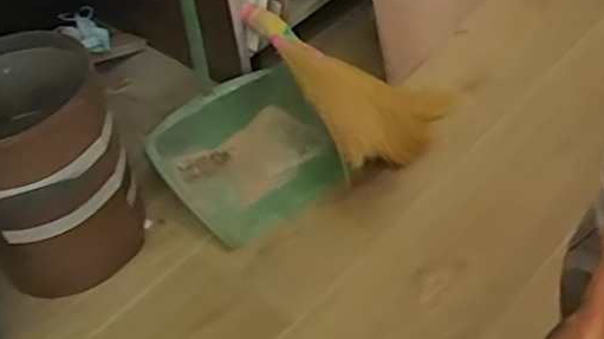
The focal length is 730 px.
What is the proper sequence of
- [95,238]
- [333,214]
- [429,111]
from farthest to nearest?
[429,111] → [333,214] → [95,238]

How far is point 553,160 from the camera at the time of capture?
3.794ft

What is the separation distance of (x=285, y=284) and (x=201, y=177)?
0.841ft

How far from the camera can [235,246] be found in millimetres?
1090

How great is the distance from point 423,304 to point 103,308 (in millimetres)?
439

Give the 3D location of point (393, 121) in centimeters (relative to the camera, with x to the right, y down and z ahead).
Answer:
(14.8, -7.9, 120.5)

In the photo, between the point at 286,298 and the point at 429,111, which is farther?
the point at 429,111

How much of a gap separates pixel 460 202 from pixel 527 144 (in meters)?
0.168

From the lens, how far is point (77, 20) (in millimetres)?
1325

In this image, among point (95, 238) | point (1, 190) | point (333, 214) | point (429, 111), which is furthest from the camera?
point (429, 111)

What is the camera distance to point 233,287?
3.399ft

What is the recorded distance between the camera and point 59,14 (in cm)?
133.1

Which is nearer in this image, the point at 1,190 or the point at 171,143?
the point at 1,190

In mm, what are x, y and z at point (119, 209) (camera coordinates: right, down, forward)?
(-256, 56, 1023)

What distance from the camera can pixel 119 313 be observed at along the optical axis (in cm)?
100.3

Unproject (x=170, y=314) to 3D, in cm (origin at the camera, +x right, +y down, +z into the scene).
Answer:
(-18.1, 20.1, 100.5)

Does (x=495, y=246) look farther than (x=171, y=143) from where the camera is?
No

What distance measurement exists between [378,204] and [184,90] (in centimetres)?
48.9

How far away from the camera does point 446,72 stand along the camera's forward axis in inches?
52.38

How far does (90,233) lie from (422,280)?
461 mm

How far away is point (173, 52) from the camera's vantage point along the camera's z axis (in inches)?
58.72

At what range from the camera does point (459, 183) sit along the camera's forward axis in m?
1.154

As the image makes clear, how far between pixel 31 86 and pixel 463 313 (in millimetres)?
680
